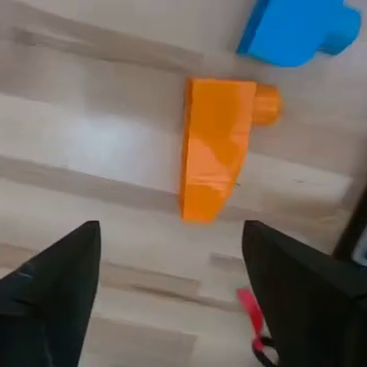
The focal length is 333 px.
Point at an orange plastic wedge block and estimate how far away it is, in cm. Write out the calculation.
Location: (217, 145)
Endpoints: (228, 197), (234, 79)
Apparent span = √((234 − 228)² + (197 − 79)²) = 118 px
True span ≈ 7.7 cm
Distance = focal length × true span ÷ apparent span = 333 × 7.7 ÷ 118 = 21.7 cm
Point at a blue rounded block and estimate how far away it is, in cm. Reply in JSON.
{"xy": [297, 30], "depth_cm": 19.0}
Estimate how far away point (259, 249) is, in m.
0.09
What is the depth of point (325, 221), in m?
0.27
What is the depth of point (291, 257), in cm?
7.8
